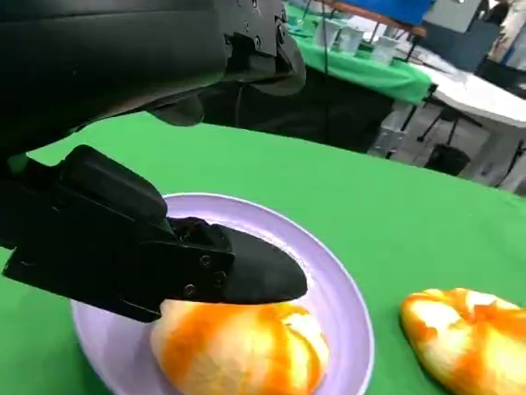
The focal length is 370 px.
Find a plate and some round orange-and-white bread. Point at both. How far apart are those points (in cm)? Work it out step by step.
Plate: at (114, 341), depth ~ 20.3 cm
Round orange-and-white bread: at (217, 350), depth ~ 18.3 cm
Gap in the image plane ~ 5.9 cm
Depth gap = 20.3 - 18.3 = 2.0 cm
Straight-line distance = sqrt(gap in the image plane**2 + depth gap**2) = sqrt(5.9**2 + 2.0**2) = 6.2 cm
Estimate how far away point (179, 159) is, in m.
0.41
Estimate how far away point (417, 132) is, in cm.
280.1
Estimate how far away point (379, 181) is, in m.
0.49
